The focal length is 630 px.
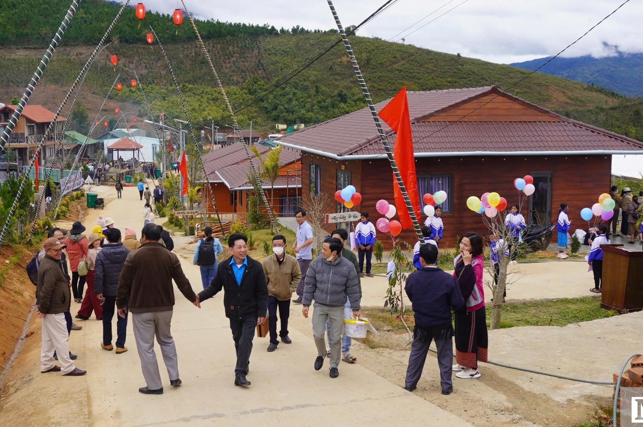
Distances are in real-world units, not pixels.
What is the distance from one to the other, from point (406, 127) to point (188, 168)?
2868 cm

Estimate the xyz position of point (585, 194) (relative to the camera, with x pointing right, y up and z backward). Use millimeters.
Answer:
(9239, 680, -22332)

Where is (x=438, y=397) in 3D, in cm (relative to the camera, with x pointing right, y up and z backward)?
(126, -198, -692)

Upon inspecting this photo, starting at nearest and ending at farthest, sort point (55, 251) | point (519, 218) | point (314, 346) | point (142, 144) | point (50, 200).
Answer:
point (55, 251), point (314, 346), point (519, 218), point (50, 200), point (142, 144)

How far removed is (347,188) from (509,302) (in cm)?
550

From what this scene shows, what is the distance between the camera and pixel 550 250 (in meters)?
20.7

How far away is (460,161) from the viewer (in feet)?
68.7

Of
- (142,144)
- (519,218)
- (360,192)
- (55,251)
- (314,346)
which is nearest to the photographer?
(55,251)

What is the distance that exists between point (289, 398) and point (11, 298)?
8.60 meters

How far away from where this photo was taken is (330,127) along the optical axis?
26.2m

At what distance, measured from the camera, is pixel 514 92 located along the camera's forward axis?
75439 mm

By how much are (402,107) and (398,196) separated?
5.62ft

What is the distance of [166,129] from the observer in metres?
49.5

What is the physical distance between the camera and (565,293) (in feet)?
46.0

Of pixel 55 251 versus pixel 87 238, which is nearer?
pixel 55 251

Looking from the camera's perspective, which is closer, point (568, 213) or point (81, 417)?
point (81, 417)

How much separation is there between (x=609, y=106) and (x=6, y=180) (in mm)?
66533

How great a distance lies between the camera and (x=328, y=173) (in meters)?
23.2

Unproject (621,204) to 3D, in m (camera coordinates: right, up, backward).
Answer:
(10.19, 0.31, -21.76)

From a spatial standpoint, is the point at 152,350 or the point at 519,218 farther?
the point at 519,218

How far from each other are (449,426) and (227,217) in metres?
26.4

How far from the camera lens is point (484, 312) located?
7.27 metres

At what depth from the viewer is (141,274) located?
22.2 ft
